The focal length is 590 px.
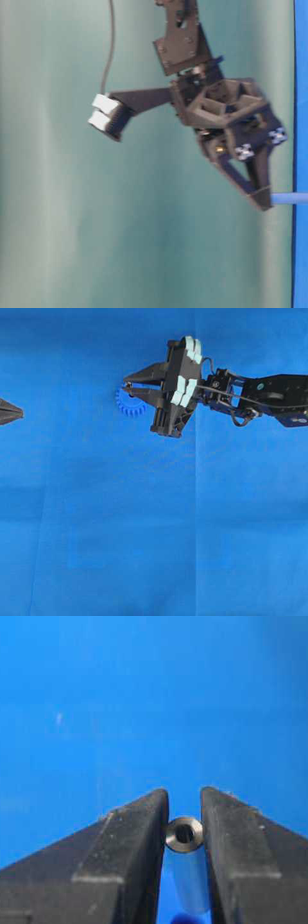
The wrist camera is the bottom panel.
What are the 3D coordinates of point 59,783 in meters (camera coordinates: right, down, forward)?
(-0.044, 0.006, 0.276)

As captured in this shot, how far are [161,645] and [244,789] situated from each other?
9.9 centimetres

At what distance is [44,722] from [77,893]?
0.22 meters

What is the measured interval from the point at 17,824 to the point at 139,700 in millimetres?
89

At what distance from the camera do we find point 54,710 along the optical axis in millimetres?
299

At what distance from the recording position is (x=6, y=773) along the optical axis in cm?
27.9

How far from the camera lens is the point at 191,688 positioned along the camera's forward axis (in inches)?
12.16

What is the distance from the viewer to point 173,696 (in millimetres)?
305

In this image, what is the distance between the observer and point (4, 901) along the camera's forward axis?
7.9 cm

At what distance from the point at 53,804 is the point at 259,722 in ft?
0.36

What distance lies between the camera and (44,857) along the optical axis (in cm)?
9.5

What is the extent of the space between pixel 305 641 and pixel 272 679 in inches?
1.41

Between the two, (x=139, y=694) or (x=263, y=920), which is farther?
(x=139, y=694)

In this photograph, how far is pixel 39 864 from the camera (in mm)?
92

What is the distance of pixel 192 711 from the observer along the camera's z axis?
11.83 inches

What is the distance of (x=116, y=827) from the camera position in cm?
11.2

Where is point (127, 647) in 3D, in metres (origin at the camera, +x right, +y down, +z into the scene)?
(-0.014, -0.066, 0.323)

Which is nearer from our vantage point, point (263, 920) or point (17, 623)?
point (263, 920)

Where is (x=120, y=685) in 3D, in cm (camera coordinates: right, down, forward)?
(-1.7, -4.4, 30.9)

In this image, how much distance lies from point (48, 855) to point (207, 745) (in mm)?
199
